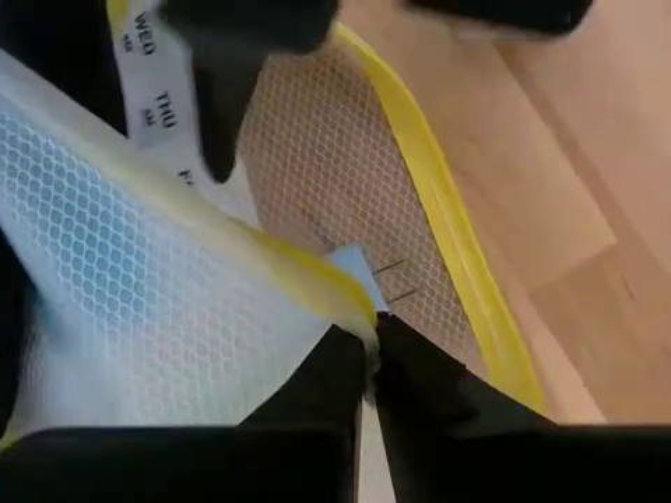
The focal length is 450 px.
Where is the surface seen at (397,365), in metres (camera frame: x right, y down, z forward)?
(0.011, 0.020, 0.078)

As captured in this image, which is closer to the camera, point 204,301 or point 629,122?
point 204,301

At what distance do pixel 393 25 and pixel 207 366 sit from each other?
0.153m

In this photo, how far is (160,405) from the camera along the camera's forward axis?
144 millimetres

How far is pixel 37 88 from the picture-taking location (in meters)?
0.130

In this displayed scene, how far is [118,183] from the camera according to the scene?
0.436 ft

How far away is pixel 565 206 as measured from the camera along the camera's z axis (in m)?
0.189

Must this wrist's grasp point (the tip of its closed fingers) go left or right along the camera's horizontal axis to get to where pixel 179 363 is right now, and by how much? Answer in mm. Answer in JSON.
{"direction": "left", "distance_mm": 57}

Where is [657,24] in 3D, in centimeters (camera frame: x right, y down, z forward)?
(13.2, -9.3, 18.7)

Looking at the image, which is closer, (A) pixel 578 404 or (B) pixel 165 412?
(B) pixel 165 412

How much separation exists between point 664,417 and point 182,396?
19.4 cm

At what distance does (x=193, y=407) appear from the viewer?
142 mm

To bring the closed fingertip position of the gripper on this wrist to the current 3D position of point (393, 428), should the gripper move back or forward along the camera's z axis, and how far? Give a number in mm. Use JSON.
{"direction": "back", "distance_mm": 27}

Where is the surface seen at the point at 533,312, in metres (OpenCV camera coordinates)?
(0.083, 0.026, 0.191)

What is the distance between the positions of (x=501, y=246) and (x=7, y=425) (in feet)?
0.720

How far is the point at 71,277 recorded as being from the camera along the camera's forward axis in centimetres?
13.8

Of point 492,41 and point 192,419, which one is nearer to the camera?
point 192,419

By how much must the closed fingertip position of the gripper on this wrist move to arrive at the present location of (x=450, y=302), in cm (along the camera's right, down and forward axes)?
(3.9, 0.1, 7.7)

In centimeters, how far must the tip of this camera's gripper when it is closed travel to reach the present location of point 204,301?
5.6

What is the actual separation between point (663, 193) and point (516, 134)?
6.5 cm

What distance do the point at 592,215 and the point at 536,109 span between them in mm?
50

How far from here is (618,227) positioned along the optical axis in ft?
0.619

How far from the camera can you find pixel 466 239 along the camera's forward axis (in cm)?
18.9

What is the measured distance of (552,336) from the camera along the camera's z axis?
19.1 centimetres

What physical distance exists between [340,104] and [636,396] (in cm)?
17.4
